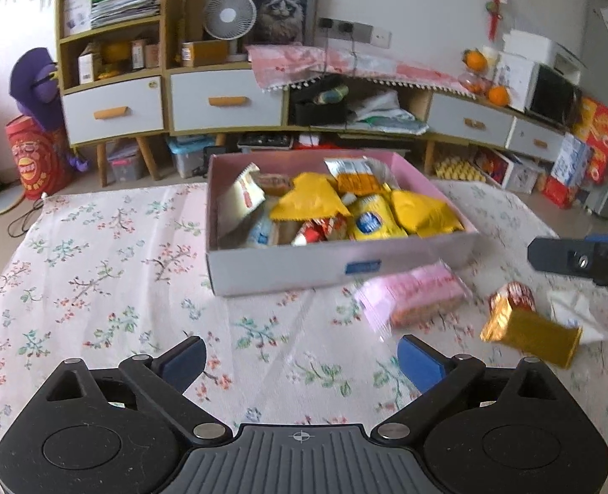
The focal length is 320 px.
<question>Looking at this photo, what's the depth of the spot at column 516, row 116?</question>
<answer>Approximately 108.4 cm</answer>
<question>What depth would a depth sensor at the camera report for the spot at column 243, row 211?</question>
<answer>Approximately 29.2 cm</answer>
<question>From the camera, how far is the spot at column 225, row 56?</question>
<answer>Approximately 85.1 cm</answer>
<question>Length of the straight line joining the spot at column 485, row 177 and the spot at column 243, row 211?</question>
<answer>Approximately 148.1 cm</answer>
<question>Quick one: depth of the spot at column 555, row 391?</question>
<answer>Approximately 6.1 cm</answer>
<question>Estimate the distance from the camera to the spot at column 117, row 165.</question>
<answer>Approximately 97.5 cm</answer>
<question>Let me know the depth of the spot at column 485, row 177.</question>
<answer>Approximately 136.7 cm</answer>
